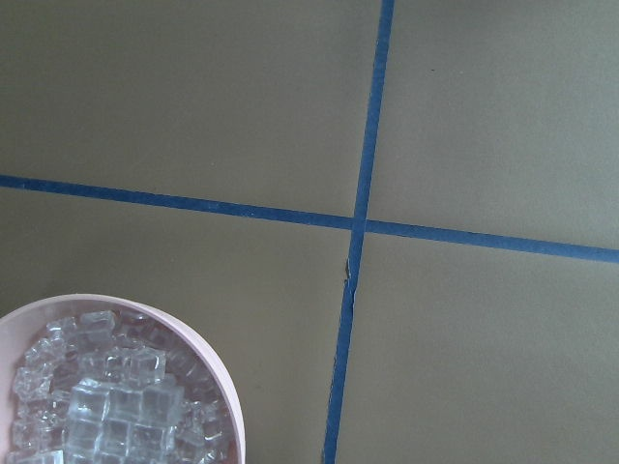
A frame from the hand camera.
Question: depth from camera for point x=511, y=112
Answer: 35.8 cm

Question: I want to know how far point x=352, y=293 is from point x=511, y=112.
Answer: 19.3 cm

Question: How far would I have to move to get from point x=302, y=270 to point x=504, y=217 in a straight line?
Answer: 16.6 cm

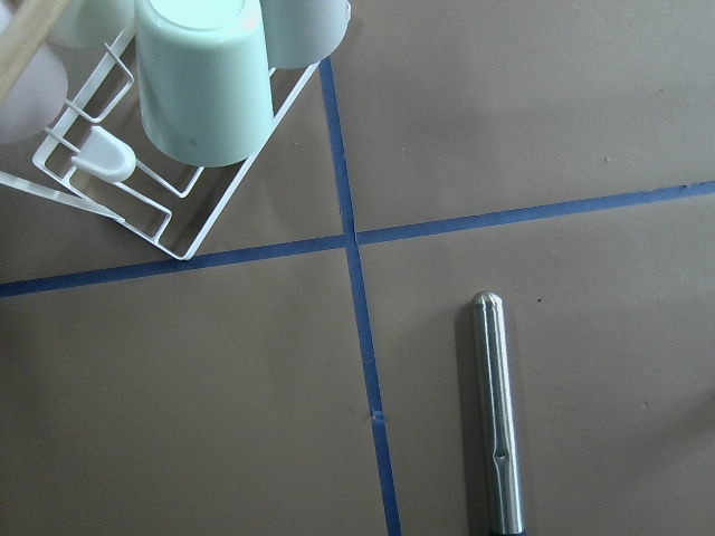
Question: depth from camera for point x=213, y=345
Answer: 38.4 cm

Question: I want to know how far point x=665, y=389 is from point x=650, y=87.
Answer: 23.4 cm

Question: How far would I have to move to get from point x=230, y=184 to point x=51, y=402 in a straight line?
Answer: 20.6 cm

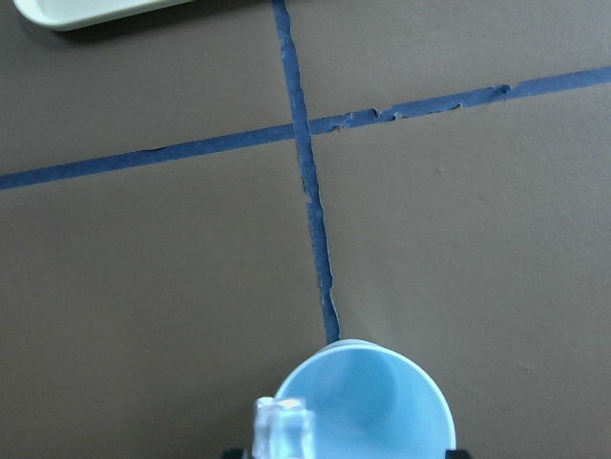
Question: depth from camera for point x=546, y=113
Answer: 26.8 cm

Question: I want to know how far point x=479, y=193 is from point x=329, y=152.
Answer: 9.4 cm

Question: How far would I have to move to get from point x=291, y=207 to point x=546, y=113 in a straight line?
Answer: 16.6 cm

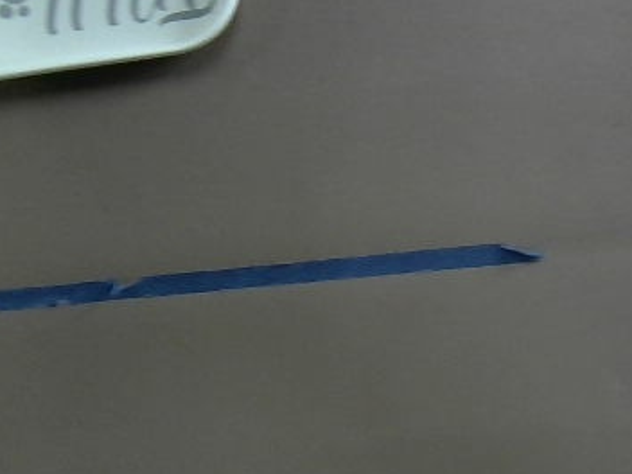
Question: depth from camera for point x=401, y=205
Answer: 37.7 cm

Question: I want to know how far point x=227, y=22 is from point x=614, y=191.
Answer: 18.9 cm

Question: How far would I have to move to get from point x=365, y=385 to point x=401, y=11 in a straight line?
Answer: 16.9 cm

